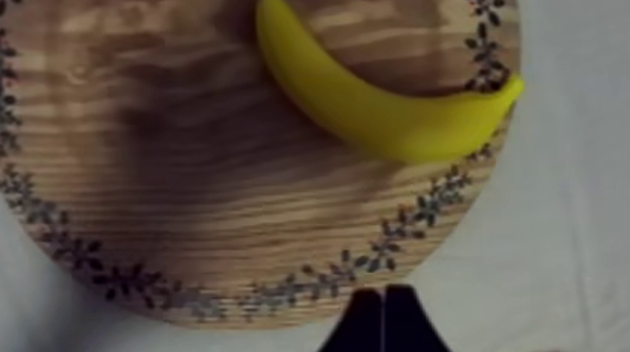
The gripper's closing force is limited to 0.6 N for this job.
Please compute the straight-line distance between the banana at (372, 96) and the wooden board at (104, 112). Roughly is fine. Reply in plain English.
It's about 14cm.
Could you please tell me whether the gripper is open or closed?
Closed, or very nearly so
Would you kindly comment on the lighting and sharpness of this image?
The image is rather dim and slightly blurry.
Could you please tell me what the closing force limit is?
0.6 N
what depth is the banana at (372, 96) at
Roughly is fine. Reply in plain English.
That's 28cm.
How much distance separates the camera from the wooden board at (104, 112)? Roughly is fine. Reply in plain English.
29cm, roughly.
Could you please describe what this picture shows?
A yellow banana rests on a round wooden board with a leafy patterned border, on a pale grey surface, with dark gripper fingertips at the bottom edge.
